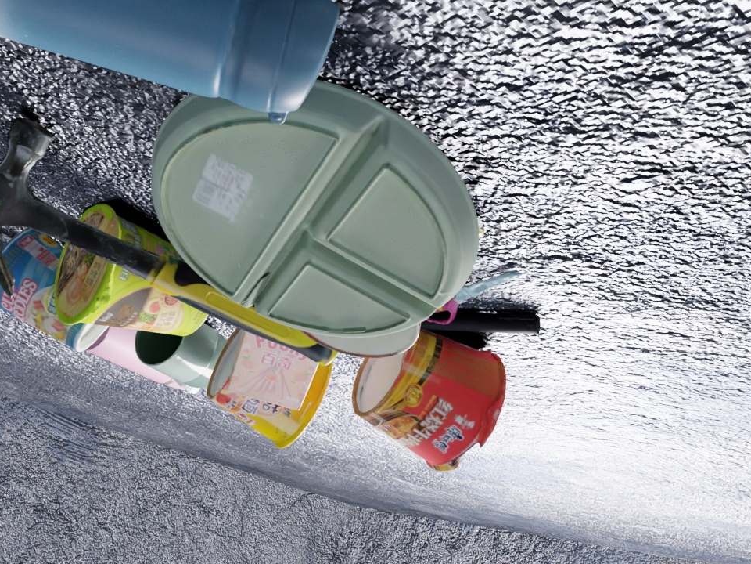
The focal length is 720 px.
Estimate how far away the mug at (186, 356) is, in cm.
93.4
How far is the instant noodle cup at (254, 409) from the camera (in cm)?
87.3
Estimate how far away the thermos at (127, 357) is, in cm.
104.3
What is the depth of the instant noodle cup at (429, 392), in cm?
74.4
